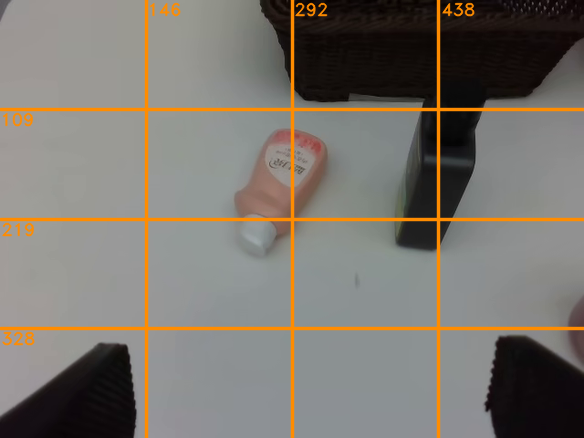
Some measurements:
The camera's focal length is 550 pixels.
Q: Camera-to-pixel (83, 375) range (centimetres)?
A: 10.2cm
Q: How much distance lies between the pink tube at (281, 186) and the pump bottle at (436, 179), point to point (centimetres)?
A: 12.4cm
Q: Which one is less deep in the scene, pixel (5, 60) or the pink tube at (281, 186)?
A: the pink tube at (281, 186)
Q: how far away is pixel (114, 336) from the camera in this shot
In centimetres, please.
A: 38.5cm
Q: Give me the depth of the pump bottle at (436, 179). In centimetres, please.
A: 35.6cm
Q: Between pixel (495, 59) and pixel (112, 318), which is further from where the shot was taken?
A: pixel (495, 59)
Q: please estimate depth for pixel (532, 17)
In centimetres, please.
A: 44.7cm
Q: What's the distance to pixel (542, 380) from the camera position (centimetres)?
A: 10.0cm
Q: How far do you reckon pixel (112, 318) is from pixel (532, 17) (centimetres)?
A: 39.7cm
